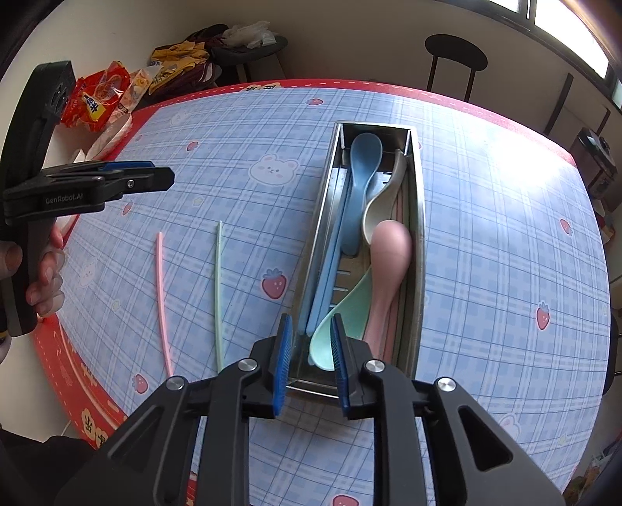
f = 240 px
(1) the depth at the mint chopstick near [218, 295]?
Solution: 23.0 centimetres
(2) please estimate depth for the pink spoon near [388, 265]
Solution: 18.2 centimetres
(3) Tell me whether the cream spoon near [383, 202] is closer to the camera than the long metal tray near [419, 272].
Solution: No
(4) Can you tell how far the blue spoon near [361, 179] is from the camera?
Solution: 23.7 centimetres
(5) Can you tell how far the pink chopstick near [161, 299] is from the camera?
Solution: 23.8 centimetres
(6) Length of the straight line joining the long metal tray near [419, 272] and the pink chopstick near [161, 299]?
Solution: 26.7 centimetres
